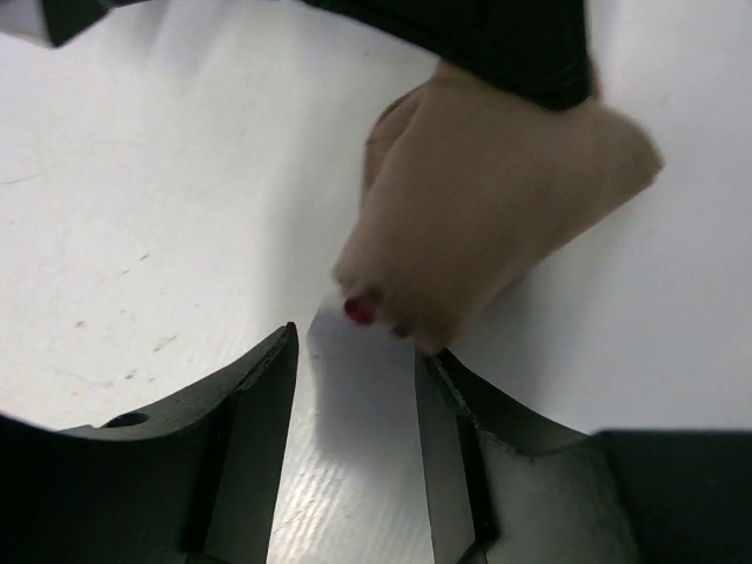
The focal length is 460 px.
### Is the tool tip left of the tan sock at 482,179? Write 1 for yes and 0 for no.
1

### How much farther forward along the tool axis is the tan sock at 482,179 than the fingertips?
0.6 centimetres

